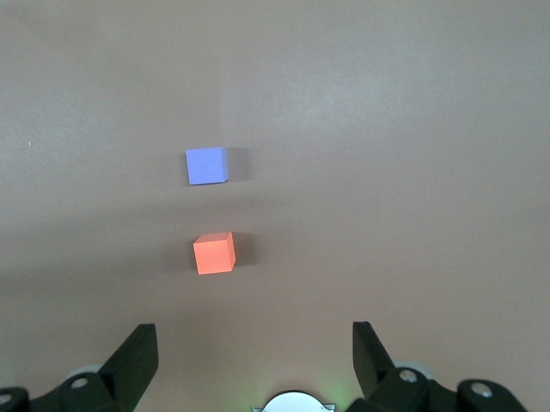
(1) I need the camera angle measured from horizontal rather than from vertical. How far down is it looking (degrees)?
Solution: 79
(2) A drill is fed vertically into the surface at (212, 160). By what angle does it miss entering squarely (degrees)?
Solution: 2
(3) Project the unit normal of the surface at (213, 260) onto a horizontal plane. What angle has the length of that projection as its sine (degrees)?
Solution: 0
